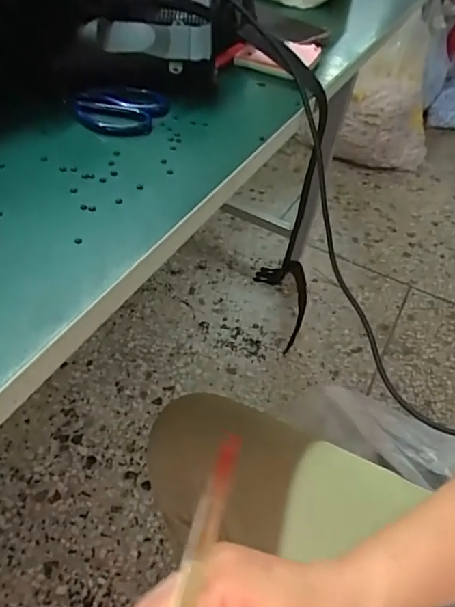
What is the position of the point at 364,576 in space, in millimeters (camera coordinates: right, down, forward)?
(70, 139, 248)

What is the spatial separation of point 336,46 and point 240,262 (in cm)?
84.1

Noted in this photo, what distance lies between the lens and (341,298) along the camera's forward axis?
1318mm

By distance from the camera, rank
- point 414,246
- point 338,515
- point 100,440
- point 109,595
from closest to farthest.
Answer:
1. point 338,515
2. point 109,595
3. point 100,440
4. point 414,246

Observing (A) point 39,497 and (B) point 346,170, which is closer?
(A) point 39,497

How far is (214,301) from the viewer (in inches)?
50.34

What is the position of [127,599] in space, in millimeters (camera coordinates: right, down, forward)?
(-162, 479, 791)

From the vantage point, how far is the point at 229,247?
1.432 m

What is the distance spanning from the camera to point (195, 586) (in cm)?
23.0

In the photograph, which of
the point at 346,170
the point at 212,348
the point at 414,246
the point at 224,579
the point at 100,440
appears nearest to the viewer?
the point at 224,579

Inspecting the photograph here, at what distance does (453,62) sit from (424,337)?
1295 millimetres

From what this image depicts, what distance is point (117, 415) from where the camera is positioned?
3.344 feet

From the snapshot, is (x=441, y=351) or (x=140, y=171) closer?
(x=140, y=171)

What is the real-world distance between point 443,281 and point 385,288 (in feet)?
0.628

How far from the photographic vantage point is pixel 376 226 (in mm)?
1572

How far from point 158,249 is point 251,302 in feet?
3.275

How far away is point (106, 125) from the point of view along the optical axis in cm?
38.4

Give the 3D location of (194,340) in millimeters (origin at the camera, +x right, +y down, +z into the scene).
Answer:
(-80, 90, 1178)

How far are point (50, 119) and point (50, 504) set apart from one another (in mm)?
731

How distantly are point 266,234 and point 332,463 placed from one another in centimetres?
106.3

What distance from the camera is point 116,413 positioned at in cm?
102.1

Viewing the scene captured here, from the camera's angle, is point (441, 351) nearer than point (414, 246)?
Yes

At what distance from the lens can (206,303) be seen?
1.269m
